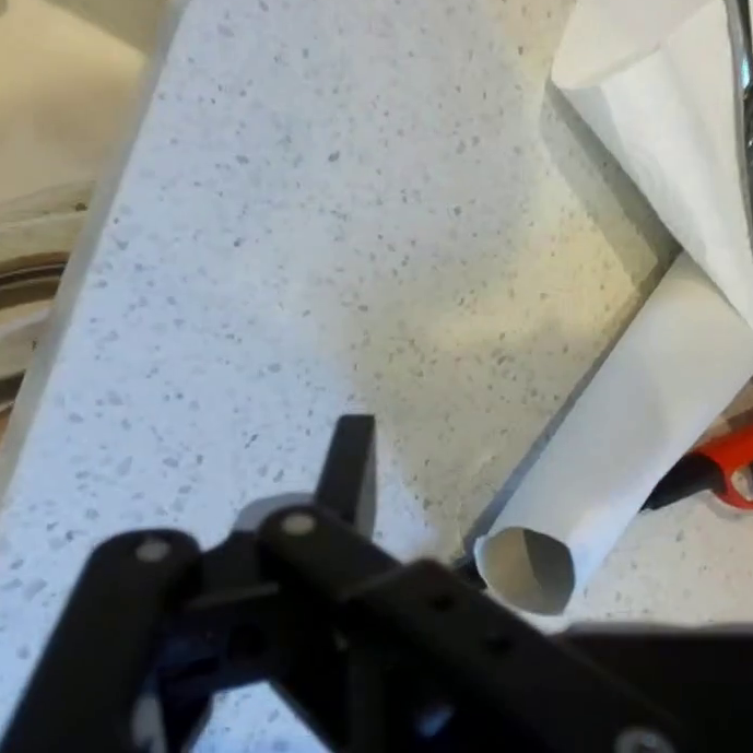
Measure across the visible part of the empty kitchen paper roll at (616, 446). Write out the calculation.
True size ~ 3.9 cm
Endpoints: (569, 410), (658, 479)
Apparent size = sqrt((658 - 569)**2 + (479 - 410)**2) = 113 px
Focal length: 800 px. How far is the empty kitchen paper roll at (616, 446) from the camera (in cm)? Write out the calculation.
Depth = focal length * true size / apparent size = 800 * 3.9 / 113 = 27.6 cm
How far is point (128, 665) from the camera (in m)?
0.087
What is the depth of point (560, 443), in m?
0.285
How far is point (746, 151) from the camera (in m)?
0.356
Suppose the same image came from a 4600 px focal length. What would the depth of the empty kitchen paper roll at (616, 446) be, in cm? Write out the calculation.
Depth = focal length * true size / apparent size = 4600 * 3.9 / 113 = 158.8 cm
